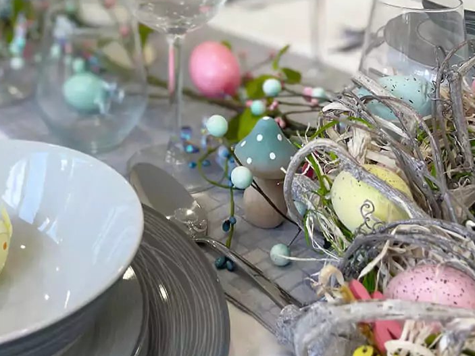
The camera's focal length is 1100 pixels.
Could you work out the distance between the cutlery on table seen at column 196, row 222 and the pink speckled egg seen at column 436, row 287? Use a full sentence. Going straight from the cutlery on table seen at column 196, row 222 to the pink speckled egg seen at column 436, row 287 covers 165 millimetres.
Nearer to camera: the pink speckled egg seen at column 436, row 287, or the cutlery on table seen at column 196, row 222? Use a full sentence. Weighing the pink speckled egg seen at column 436, row 287 against the cutlery on table seen at column 196, row 222 for camera distance, the nearer is the pink speckled egg.
